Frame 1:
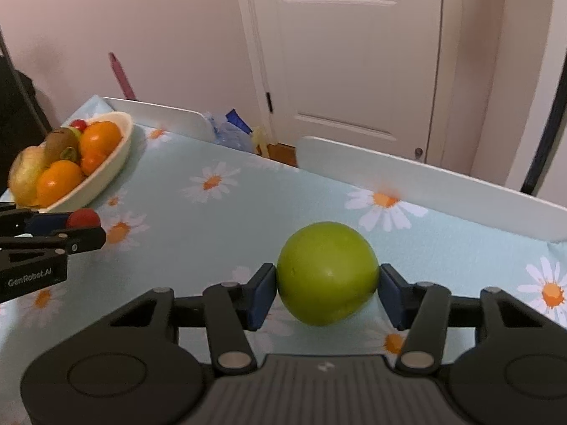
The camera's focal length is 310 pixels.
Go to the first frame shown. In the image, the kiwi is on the left.
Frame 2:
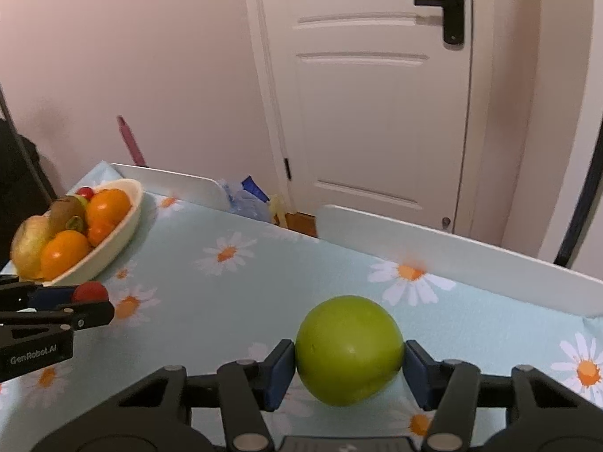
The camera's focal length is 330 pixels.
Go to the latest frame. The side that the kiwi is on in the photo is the left.
